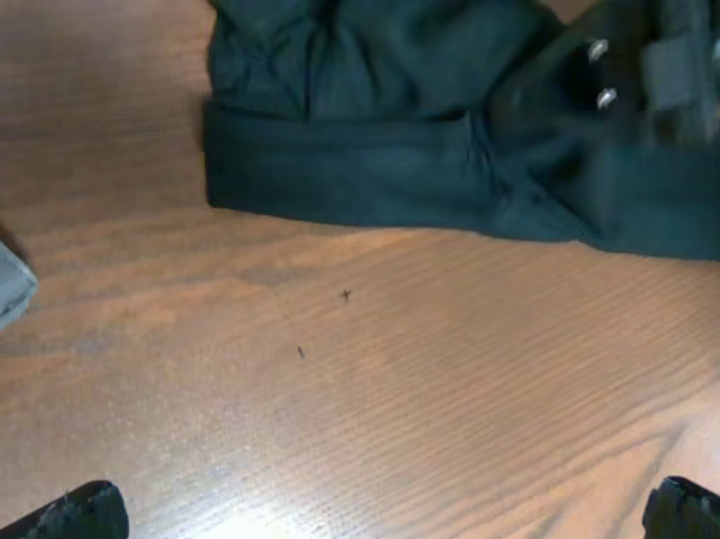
To be in line with the black fabric at (397,119), the fingertips should slide 5 millimeters right.
